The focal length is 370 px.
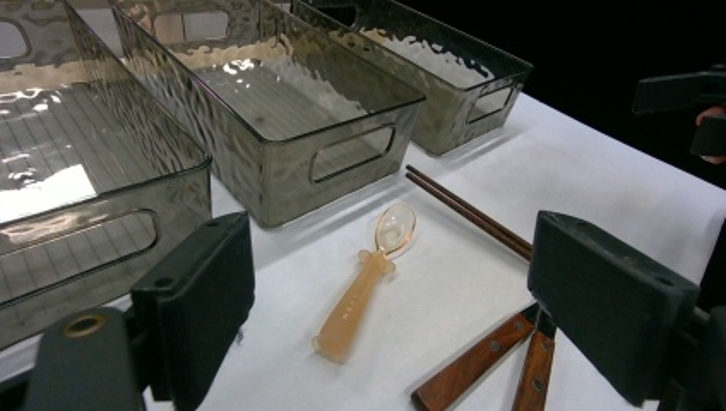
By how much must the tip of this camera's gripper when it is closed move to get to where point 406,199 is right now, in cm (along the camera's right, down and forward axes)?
(2.9, -1.3, 21.3)

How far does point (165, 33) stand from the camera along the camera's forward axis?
381 mm

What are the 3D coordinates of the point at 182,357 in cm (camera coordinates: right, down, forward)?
(-3.0, 2.5, 6.1)

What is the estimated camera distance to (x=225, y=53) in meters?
0.44

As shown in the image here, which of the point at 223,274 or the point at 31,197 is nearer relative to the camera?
the point at 223,274

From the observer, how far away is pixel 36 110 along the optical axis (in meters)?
0.31

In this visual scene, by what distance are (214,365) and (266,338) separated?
0.15 meters

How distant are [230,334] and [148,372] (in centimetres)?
2.0

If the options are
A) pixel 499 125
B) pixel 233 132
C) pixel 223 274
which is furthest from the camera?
pixel 499 125

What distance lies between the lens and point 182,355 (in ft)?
0.20

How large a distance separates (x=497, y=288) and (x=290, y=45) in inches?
13.01

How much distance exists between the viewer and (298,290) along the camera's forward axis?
9.36 inches

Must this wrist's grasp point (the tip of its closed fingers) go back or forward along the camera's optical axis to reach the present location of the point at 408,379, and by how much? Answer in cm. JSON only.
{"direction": "forward", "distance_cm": 9.5}

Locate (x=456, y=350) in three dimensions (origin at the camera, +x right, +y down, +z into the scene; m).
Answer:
(0.057, 0.088, 0.227)

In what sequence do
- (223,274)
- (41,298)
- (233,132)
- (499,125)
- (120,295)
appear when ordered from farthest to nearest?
(499,125) → (233,132) → (120,295) → (41,298) → (223,274)

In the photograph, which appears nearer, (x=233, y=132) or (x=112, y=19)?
(x=233, y=132)

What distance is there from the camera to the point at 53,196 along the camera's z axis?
250 mm

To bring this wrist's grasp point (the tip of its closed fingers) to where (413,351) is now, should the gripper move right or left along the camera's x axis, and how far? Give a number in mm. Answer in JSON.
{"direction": "right", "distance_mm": 21}

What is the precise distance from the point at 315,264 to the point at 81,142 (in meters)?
0.21

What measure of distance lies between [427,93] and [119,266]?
11.25 inches

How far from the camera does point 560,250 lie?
0.266 ft

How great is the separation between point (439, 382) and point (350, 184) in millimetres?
163

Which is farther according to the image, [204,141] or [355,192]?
[355,192]

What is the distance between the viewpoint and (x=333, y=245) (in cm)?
27.1

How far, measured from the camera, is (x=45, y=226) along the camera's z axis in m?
0.15

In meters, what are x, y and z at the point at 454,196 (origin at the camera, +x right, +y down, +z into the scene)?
(0.078, -0.009, 0.318)

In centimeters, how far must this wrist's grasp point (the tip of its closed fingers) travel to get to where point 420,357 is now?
13.6
